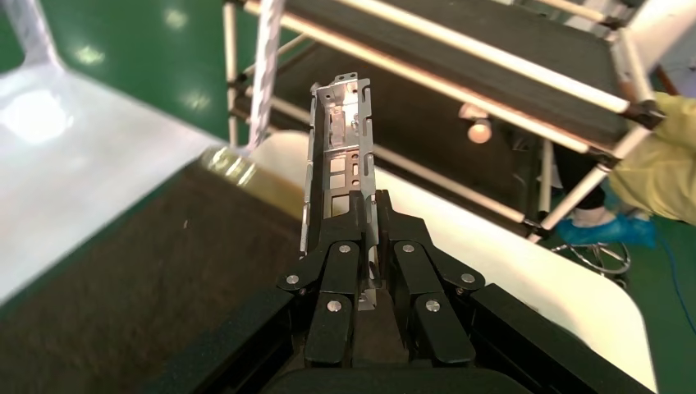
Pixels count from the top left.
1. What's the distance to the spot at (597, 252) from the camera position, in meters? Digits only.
1.827
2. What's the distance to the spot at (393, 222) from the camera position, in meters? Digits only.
0.140
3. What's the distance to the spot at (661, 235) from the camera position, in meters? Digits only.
2.268
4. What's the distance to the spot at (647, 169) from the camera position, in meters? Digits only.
1.260
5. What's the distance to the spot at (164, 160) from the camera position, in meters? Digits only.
0.590
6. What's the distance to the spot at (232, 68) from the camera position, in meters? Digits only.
1.099
